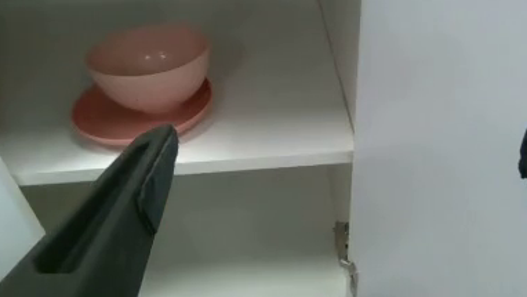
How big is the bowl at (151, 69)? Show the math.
Actual size ≈ 13.1 cm
Edges: (88, 69), (207, 69)
Apparent size = 207 - 88 = 119 px
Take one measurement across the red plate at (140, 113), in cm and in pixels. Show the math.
Actual size ≈ 15.8 cm
Edges: (72, 118), (207, 110)
Apparent size = sqrt((207 - 72)^2 + (118 - 110)^2) = 135 px
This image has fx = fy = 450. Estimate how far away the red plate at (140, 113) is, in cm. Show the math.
Distance = focal length * actual size / apparent size = 450 * 15.8 / 135 = 52.7 cm
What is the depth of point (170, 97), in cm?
50.0
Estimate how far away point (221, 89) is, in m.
0.57
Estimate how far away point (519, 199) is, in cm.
21.3
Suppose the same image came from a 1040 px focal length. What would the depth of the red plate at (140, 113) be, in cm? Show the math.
Distance = focal length * actual size / apparent size = 1040 * 15.8 / 135 = 121.7 cm
